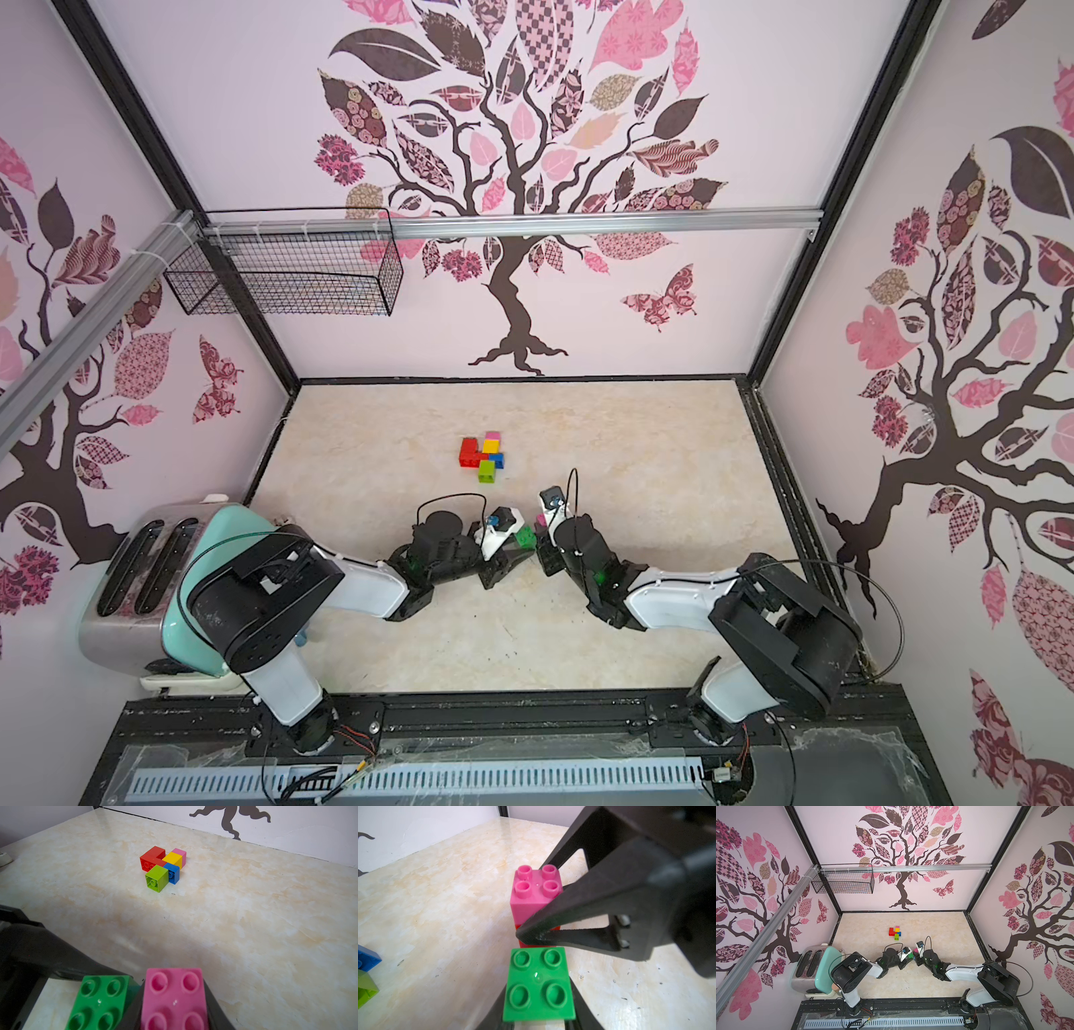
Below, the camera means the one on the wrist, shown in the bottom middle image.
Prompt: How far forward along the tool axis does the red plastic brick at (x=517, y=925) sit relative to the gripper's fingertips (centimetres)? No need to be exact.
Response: Approx. 1 centimetre.

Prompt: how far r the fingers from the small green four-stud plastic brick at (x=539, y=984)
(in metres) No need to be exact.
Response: Approx. 0.04 metres.

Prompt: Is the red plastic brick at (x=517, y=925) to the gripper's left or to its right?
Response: Left.

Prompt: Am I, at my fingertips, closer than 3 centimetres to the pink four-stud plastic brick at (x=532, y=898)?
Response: No.

